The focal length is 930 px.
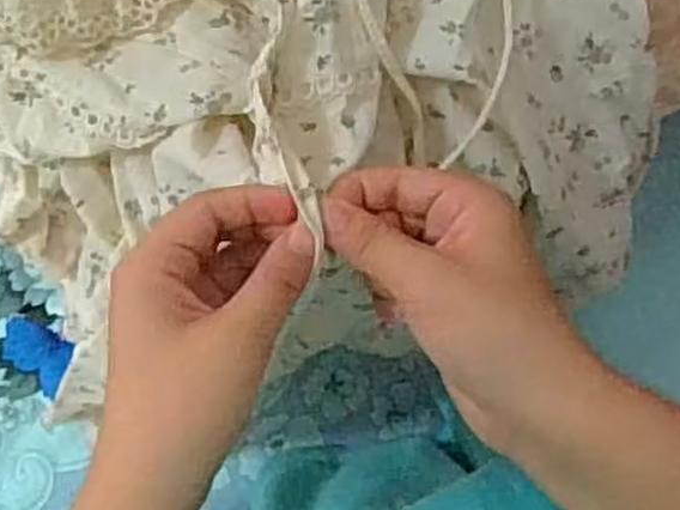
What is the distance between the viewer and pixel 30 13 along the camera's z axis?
15.16 inches

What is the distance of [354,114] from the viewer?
1.242ft

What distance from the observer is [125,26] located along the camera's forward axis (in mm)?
409

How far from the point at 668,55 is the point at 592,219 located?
0.301 feet

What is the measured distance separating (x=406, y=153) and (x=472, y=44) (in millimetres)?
59

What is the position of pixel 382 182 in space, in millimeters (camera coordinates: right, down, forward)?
(16, -28, 354)

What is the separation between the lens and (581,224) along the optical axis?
0.482 metres

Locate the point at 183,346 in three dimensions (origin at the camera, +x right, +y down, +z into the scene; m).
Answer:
(-0.053, 0.030, 0.315)

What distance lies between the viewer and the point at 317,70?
1.223 feet

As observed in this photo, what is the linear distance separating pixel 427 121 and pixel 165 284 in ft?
0.522

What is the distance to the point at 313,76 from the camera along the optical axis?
37.3 centimetres

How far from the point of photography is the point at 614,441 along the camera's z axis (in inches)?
12.26

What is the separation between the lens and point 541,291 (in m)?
0.330

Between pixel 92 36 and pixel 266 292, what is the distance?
0.159 metres

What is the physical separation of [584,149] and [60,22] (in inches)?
10.26

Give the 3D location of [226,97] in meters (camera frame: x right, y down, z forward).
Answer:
(-0.049, -0.069, 0.399)

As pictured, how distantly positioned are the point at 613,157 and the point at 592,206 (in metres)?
0.028

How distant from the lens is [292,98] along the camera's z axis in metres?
0.373
